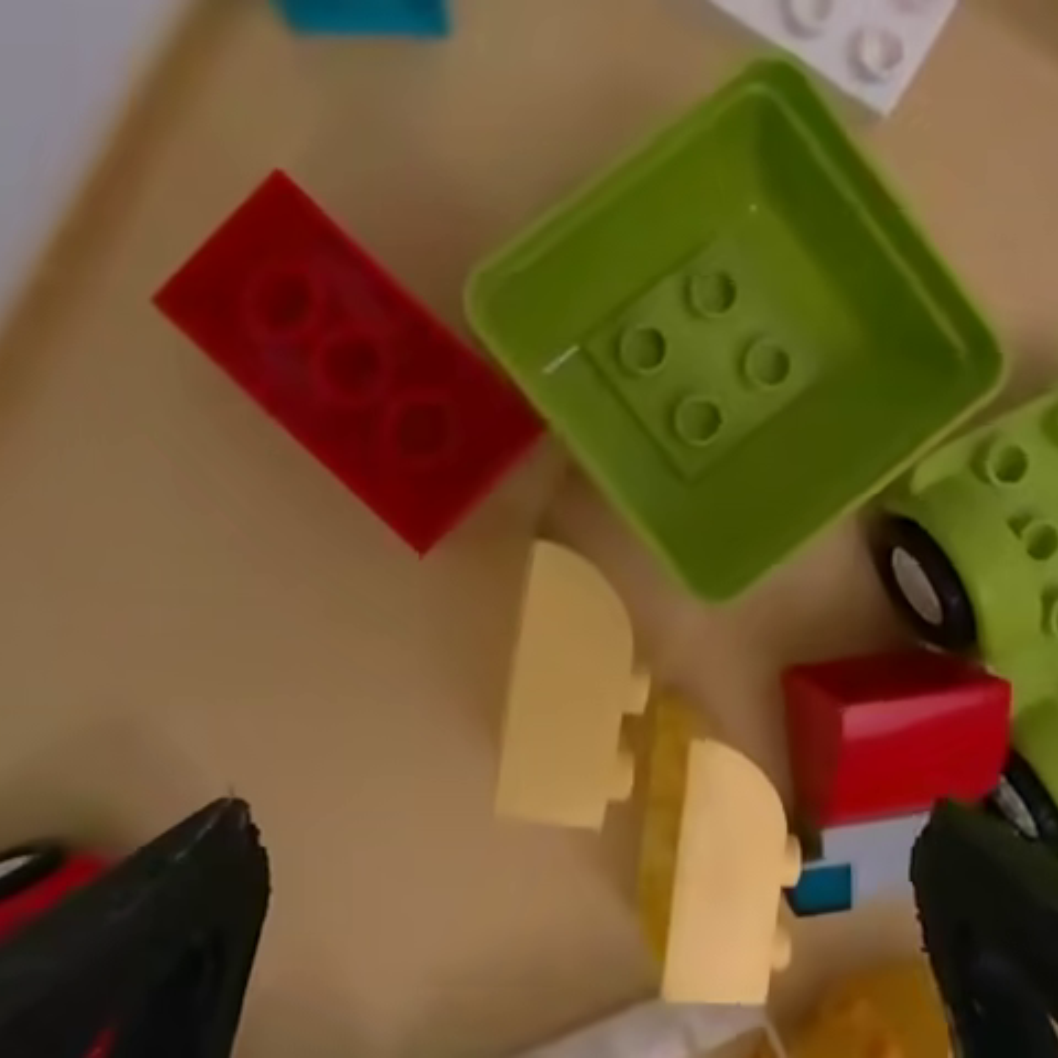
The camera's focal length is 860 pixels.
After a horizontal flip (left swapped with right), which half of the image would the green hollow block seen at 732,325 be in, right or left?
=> left
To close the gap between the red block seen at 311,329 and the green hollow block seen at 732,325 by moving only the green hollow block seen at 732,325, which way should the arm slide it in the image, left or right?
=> left
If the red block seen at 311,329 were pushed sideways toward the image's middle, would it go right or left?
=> right
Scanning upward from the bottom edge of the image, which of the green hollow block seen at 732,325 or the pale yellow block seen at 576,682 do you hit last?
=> the green hollow block
